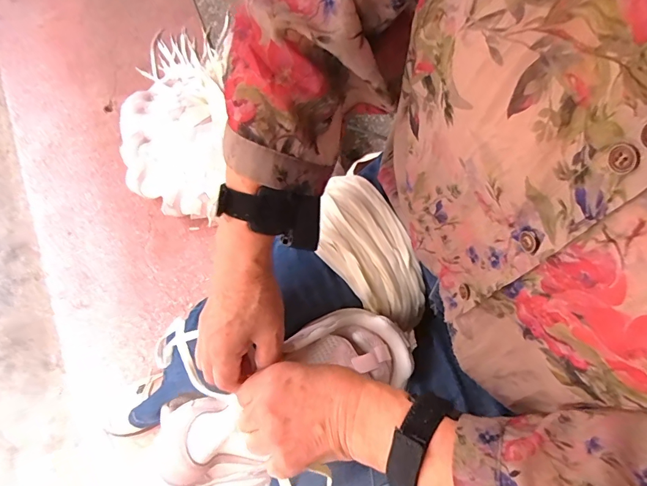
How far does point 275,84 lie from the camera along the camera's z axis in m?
0.275

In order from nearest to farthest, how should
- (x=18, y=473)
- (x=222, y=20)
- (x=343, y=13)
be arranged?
(x=343, y=13), (x=18, y=473), (x=222, y=20)

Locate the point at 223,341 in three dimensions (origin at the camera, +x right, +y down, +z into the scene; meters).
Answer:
(-0.076, 0.075, 0.319)

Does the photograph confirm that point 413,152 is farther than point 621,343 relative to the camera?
Yes

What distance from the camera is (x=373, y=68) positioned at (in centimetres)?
27.7

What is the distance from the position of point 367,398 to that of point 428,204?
14.0 centimetres

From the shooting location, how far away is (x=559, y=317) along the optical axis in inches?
8.27

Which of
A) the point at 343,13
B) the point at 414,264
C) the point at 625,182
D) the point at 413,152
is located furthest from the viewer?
the point at 414,264

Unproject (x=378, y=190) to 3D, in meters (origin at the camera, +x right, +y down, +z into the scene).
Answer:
(0.059, -0.056, 0.444)

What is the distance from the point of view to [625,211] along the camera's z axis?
0.165m

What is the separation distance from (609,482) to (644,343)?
7.5cm

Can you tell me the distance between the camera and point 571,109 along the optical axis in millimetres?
168

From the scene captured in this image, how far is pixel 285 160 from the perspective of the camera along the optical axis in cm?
30.5

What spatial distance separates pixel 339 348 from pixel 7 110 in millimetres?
1074

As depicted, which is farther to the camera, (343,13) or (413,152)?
(413,152)

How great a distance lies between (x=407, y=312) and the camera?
438 mm

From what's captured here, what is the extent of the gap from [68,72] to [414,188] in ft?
3.518

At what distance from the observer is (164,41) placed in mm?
1063

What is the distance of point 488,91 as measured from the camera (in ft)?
0.617

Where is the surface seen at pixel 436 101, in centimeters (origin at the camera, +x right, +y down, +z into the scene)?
(6.2, -7.8, 23.0)

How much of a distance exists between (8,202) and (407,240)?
98.5cm

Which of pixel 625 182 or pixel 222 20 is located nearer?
pixel 625 182

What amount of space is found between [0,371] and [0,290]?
16.8 cm
